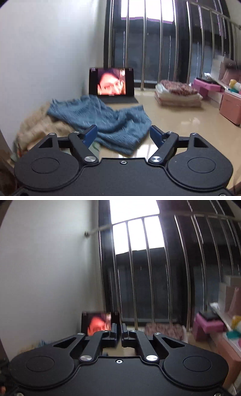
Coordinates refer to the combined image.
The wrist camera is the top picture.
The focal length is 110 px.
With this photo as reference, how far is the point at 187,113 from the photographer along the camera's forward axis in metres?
0.49

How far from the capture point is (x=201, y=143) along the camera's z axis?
7.2cm

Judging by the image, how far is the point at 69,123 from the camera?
32.1 cm

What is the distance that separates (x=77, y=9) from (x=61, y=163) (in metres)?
0.71

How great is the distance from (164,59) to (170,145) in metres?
0.87

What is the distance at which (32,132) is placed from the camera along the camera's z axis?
21.4 cm

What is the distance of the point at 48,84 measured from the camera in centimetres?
37.6

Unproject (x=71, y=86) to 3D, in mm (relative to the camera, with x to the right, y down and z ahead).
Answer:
(-283, -69, 561)

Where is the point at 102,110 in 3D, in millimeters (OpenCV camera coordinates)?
(-91, 47, 476)

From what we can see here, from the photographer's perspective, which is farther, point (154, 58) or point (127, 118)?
point (154, 58)

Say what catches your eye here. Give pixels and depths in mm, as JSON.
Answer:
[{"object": "blue knit garment", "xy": [105, 119], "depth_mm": 405}, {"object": "tablet", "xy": [111, 82], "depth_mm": 695}, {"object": "white wall", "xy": [45, 53], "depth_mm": 325}]

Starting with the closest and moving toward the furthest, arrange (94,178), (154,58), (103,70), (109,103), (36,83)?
(94,178) → (36,83) → (109,103) → (103,70) → (154,58)

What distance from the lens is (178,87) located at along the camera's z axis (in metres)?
0.57

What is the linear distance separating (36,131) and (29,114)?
0.10 metres

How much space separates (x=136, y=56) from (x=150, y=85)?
0.840 ft

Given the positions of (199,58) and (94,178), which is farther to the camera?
(199,58)

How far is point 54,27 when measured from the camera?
0.33 metres

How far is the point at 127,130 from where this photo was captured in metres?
0.32
